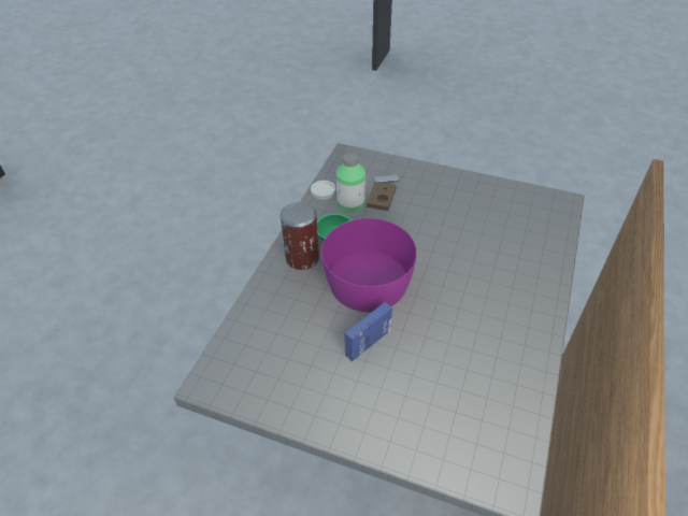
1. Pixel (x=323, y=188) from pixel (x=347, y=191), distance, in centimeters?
11 cm
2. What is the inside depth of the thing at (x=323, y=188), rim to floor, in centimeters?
1 cm
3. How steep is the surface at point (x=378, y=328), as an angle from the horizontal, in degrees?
90°
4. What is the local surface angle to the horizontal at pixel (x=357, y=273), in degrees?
0°
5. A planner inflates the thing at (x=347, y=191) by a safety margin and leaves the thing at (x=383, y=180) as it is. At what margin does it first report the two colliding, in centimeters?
5 cm
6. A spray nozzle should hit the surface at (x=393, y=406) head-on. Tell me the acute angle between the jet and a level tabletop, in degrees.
90°
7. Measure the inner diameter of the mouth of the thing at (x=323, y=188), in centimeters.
5 cm
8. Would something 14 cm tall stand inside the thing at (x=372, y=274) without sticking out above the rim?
no
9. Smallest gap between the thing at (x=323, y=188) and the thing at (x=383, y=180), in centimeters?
9 cm
